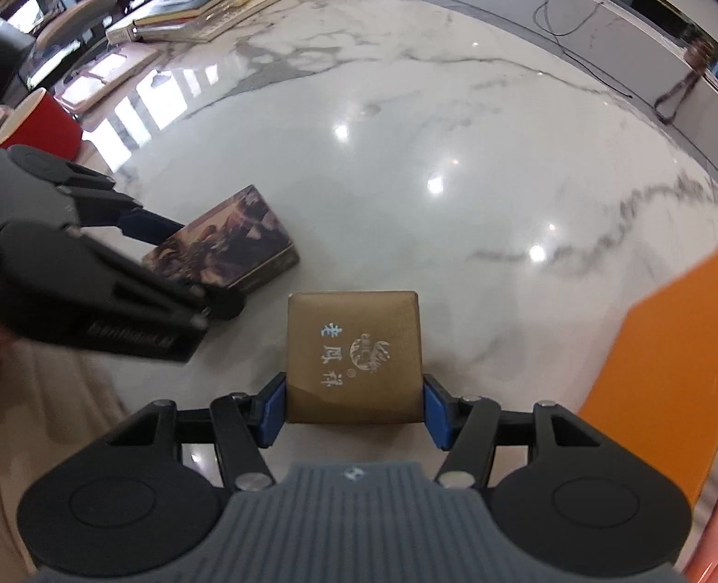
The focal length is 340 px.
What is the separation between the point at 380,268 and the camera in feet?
0.672

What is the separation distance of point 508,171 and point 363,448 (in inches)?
8.41

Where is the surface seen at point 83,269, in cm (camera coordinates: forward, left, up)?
(8.8, 9.1, 0.8)

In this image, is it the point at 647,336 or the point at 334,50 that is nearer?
the point at 647,336

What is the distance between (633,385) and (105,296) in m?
0.223

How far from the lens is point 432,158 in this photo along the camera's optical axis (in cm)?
23.7

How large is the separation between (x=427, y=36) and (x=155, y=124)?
1.008 feet

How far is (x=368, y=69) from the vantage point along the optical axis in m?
0.282

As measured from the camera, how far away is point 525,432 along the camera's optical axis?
0.259 ft

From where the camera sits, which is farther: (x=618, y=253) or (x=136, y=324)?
(x=618, y=253)

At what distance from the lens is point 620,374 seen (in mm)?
146

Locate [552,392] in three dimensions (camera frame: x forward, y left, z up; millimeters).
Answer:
(174, -113, -58)

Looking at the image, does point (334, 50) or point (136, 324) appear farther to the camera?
point (334, 50)

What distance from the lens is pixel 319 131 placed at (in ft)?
0.820

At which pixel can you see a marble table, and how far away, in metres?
(408,150), 0.240 metres

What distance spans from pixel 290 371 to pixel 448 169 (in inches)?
7.13

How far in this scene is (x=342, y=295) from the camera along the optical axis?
140mm

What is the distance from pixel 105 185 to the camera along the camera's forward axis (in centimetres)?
15.4
